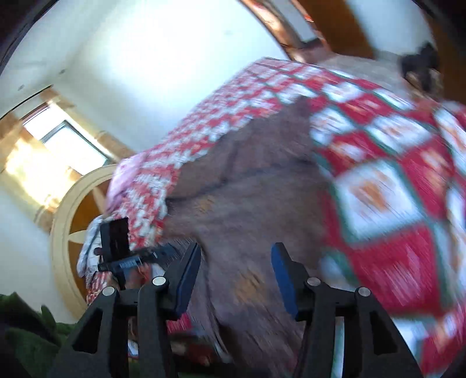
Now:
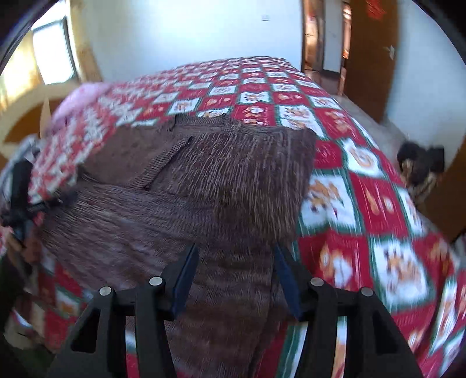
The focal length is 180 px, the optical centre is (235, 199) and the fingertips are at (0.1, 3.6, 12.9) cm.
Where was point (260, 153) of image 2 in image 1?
[282, 126]
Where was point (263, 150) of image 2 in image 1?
[283, 123]
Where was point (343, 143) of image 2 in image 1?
[326, 90]
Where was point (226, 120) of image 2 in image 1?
[252, 121]
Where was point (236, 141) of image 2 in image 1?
[266, 128]
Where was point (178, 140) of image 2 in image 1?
[230, 149]
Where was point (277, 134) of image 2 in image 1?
[285, 110]
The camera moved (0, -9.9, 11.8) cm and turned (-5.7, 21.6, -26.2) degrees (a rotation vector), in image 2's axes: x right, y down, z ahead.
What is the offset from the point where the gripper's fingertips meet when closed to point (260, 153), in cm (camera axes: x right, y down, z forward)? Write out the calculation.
In image 1: (282, 126)
Lens distortion: too large to triangulate
Depth by eye ≈ 24.3 cm
Right of the camera ≈ 3.5 cm
Down from the camera ≈ -6.4 cm
From the fingertips = (right, down, depth) − fingertips = (3.5, -6.4, 24.3) − (0.1, 3.6, 12.9) = (3.4, -10.0, 11.4) cm
Would the fingertips close on that exact spot? no
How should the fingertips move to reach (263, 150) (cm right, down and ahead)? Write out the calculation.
In image 1: (283, 123)
Lens distortion: too large to triangulate
Depth by eye ≈ 24.8 cm
Right of the camera ≈ 4.1 cm
Down from the camera ≈ -7.1 cm
From the fingertips = (right, down, depth) − fingertips = (4.1, -7.1, 24.8) − (0.1, 3.6, 12.9) = (4.0, -10.7, 11.9) cm
Would the fingertips close on that exact spot? no
